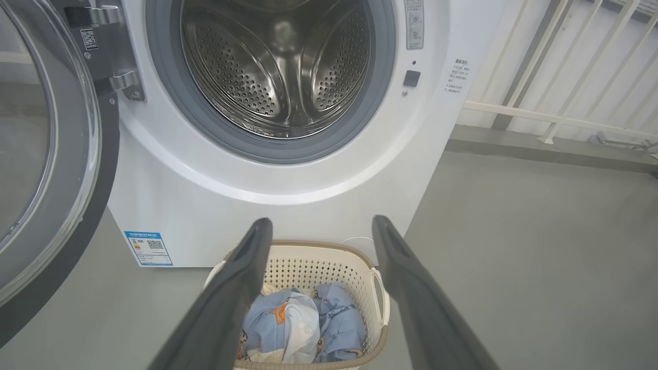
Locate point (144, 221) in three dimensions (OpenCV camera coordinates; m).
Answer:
(-0.339, 0.076, 0.458)

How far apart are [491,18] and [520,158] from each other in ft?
4.312

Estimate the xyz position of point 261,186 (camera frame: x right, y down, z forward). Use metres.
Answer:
(-0.123, 0.011, 0.462)

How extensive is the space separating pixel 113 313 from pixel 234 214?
0.302 m

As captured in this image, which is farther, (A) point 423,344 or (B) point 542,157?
(B) point 542,157

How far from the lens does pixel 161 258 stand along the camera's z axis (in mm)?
521

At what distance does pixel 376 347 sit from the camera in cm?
36.7

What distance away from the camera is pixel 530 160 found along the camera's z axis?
1.347 metres

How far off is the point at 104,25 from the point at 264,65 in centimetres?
37.6

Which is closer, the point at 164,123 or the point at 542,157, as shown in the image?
the point at 164,123

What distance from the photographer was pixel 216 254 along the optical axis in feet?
1.754

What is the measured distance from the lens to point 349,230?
0.541 m

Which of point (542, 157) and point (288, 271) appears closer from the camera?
point (288, 271)

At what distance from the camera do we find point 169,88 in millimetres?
346

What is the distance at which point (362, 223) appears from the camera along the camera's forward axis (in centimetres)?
53.2

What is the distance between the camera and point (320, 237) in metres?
0.540

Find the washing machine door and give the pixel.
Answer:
(56, 170)

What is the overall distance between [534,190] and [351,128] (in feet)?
3.587
